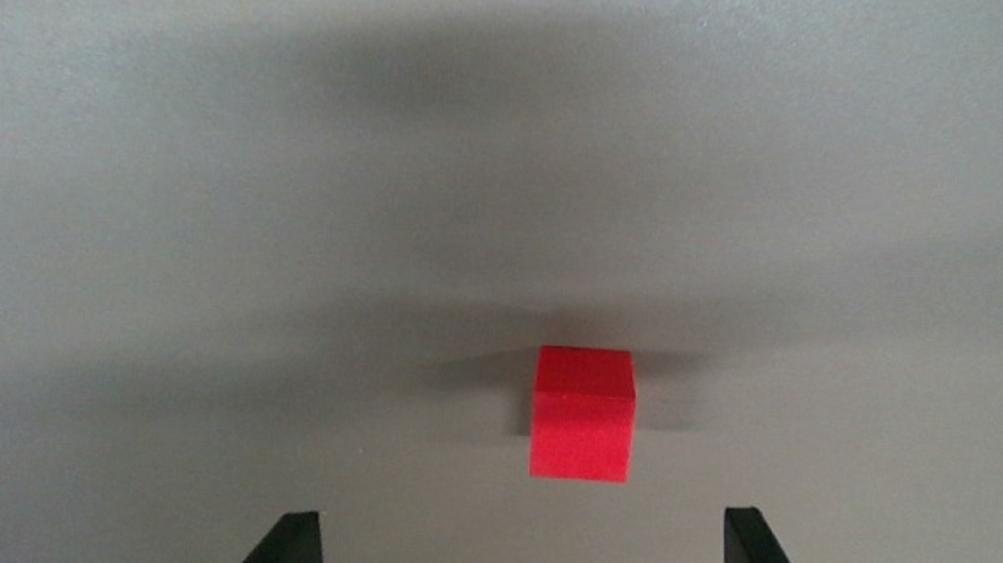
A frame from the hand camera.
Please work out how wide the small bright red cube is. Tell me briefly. roughly 3 cm
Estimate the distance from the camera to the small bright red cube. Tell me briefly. Its depth is about 24 cm.
